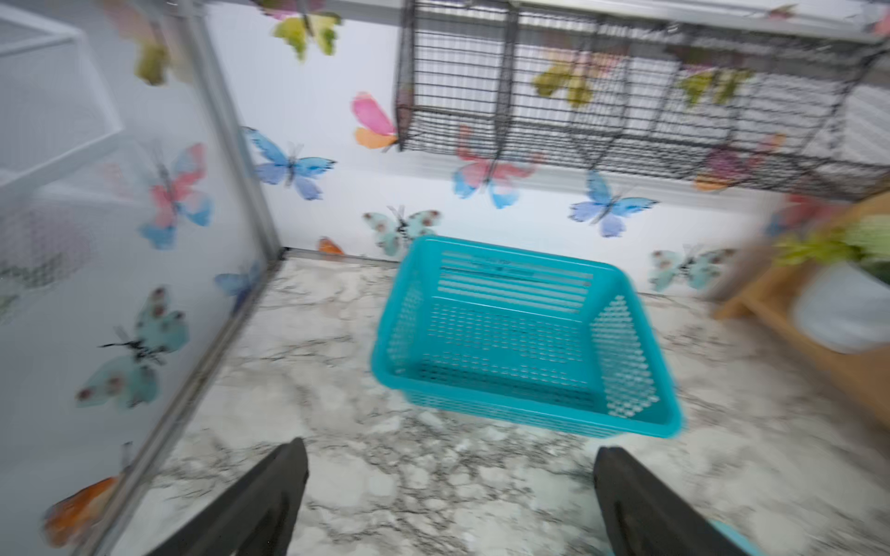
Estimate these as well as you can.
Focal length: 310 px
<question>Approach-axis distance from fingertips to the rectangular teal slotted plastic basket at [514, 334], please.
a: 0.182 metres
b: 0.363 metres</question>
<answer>b</answer>
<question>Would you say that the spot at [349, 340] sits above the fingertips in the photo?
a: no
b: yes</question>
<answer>b</answer>
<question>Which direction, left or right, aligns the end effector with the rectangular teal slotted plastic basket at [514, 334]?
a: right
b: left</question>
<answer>a</answer>
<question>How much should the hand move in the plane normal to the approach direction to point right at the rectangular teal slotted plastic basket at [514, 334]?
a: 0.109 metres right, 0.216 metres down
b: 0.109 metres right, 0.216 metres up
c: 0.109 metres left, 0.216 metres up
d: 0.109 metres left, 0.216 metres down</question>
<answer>a</answer>
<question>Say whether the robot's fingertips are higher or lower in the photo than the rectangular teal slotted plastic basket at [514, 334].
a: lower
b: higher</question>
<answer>a</answer>
